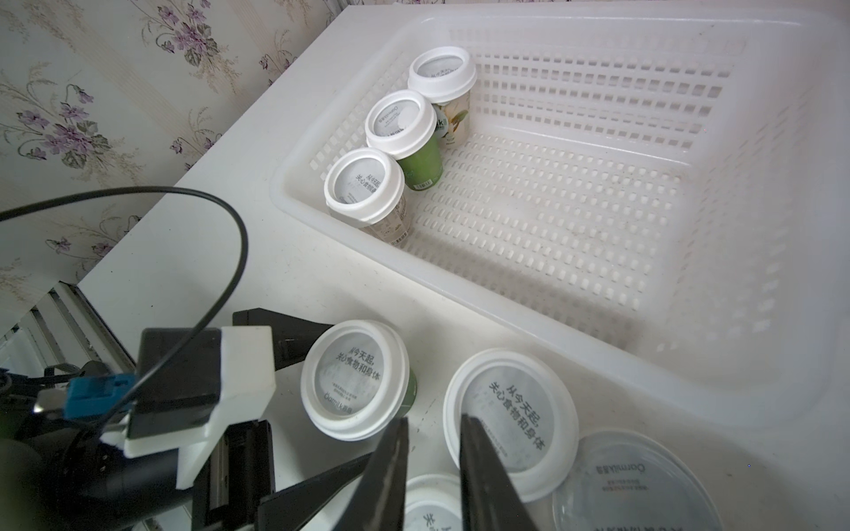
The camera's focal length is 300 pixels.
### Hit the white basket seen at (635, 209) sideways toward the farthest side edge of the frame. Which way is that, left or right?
left

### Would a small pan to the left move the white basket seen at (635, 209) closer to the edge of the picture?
yes

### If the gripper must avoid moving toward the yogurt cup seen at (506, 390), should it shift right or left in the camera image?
left

